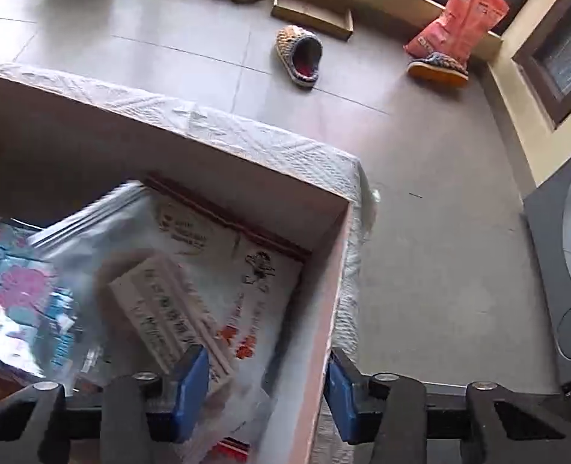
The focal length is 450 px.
Q1. Which is more close to camera, the spot at pixel (65, 76) or the spot at pixel (136, 360)?
A1. the spot at pixel (136, 360)

Q2. I'm wondering how far the spot at pixel (350, 48) is from the spot at pixel (541, 392).
A2. 1.195 metres

Q3. Please compute the straight-line distance between the spot at pixel (136, 360) and the spot at pixel (136, 14).
A3. 1.315 metres

Q4. Need the farther of the spot at pixel (465, 37) and the spot at pixel (47, 5) from the camera.
A4. the spot at pixel (465, 37)

Q5. Which is nearest the camera out of the spot at pixel (350, 48) and the spot at pixel (136, 14)?
A5. the spot at pixel (136, 14)

Q6. If I'm looking through this camera, how far away is the spot at pixel (541, 392)?
A6. 0.939 metres

Q7. Can you estimate how far the spot at pixel (65, 76) is from the spot at pixel (47, 5)?
A7. 1.177 metres

